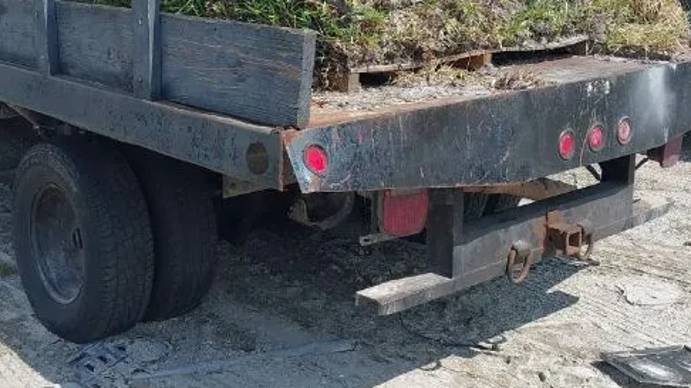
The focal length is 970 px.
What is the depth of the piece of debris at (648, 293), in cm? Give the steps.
Edge pixels: (618, 290), (680, 292)
Real span ≈ 28.0 cm
Span in the image = √((680 − 618)² + (292 − 290)²) = 62 px
Depth = focal length × real span / span in the image = 970 × 28.0 / 62 = 438.1 cm
